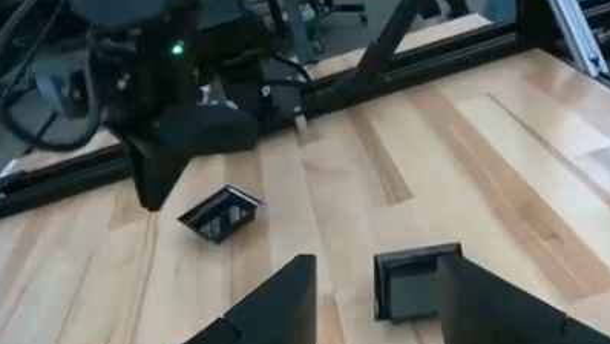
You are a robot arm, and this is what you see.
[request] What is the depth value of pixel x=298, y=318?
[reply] Roughly 0.078 meters.
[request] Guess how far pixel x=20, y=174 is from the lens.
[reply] Roughly 0.696 meters.
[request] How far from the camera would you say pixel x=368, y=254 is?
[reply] Roughly 0.386 meters.
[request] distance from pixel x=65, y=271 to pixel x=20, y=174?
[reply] Roughly 0.269 meters.
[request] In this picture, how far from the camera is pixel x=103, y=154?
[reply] Roughly 0.679 meters.
